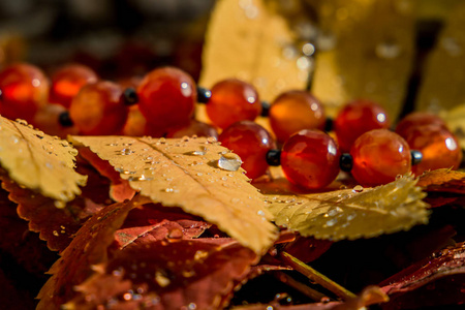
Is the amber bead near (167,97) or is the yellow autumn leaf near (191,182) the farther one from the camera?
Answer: the amber bead
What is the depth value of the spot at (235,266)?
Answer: 0.089 m
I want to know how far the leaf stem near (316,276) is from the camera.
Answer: 0.097 m
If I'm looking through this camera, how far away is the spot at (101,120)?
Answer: 0.132 m
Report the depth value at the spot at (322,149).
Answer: 0.117 m
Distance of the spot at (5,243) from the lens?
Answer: 0.108 m
